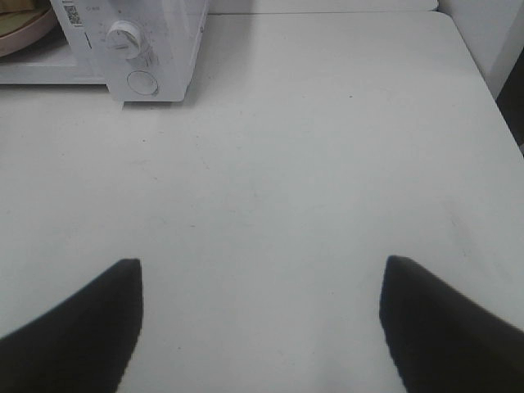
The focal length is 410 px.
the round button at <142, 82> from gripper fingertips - 438 mm
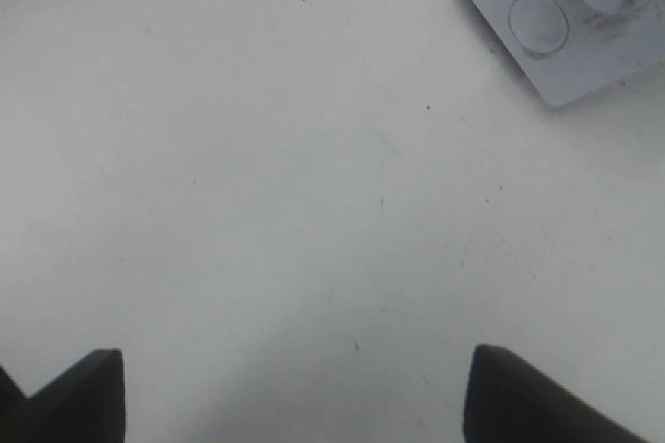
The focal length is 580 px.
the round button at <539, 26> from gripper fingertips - 271 mm
